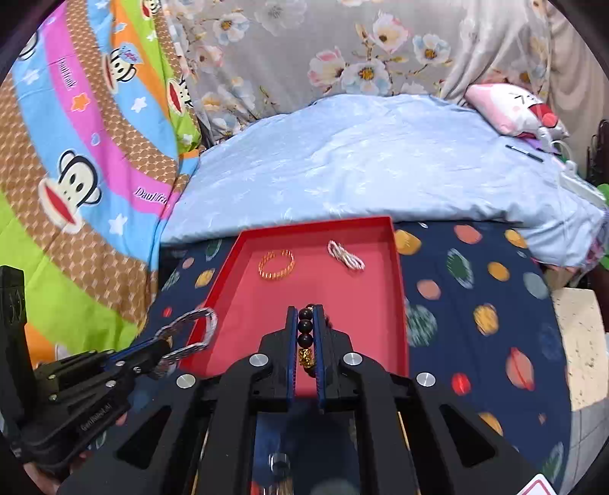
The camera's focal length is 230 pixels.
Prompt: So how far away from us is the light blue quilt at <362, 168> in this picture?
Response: 47.2 cm

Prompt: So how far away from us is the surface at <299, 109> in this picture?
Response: 96.6 cm

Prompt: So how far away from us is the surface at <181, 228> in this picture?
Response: 47.8 cm

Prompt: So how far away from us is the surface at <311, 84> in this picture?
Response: 84.9 cm

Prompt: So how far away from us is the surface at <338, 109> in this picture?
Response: 84.0 cm

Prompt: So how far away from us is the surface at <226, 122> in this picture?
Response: 101.9 cm

